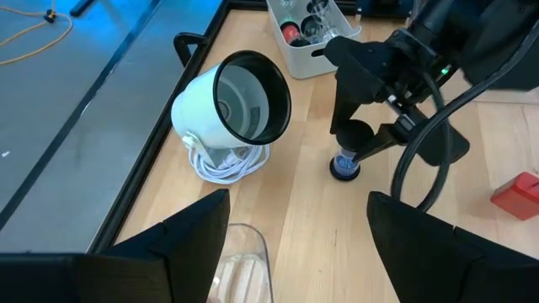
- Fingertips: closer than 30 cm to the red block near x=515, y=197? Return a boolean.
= false
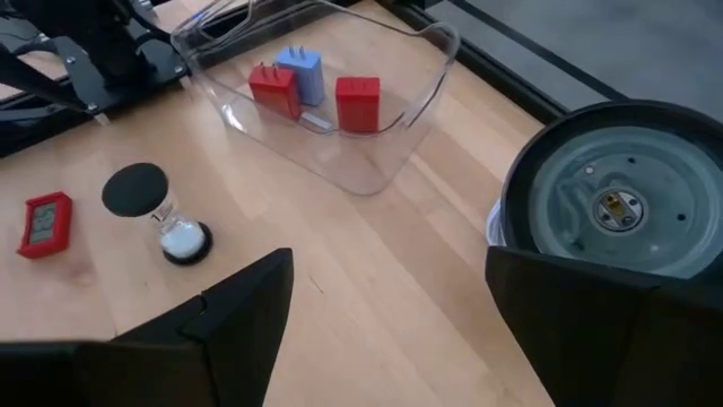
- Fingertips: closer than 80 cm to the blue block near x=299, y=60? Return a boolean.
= true
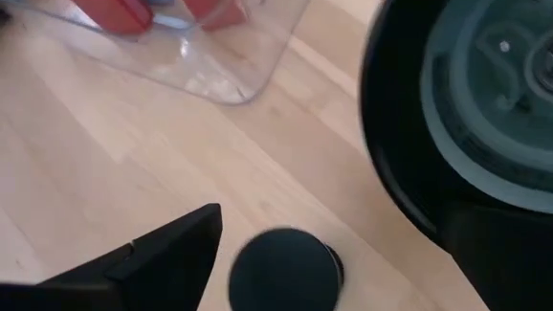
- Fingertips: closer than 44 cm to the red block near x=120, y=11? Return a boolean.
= true
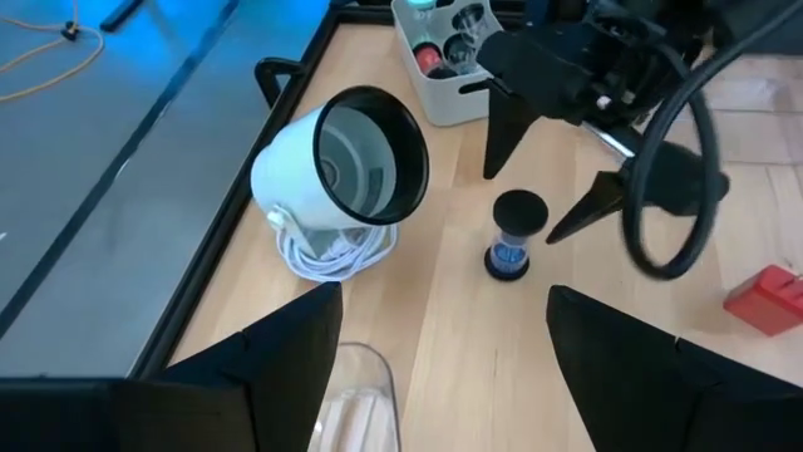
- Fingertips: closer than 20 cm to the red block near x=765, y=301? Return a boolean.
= false
